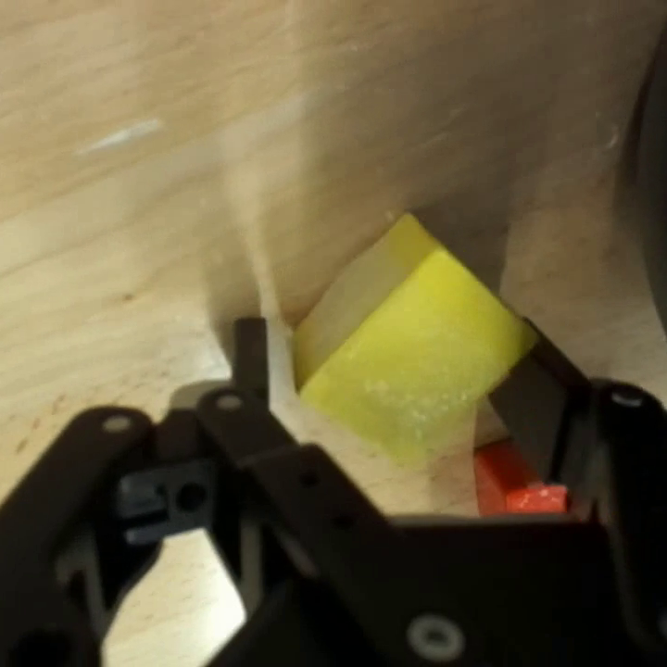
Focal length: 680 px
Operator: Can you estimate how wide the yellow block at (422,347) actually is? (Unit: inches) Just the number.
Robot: 1.7
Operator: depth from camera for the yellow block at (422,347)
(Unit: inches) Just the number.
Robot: 5.3
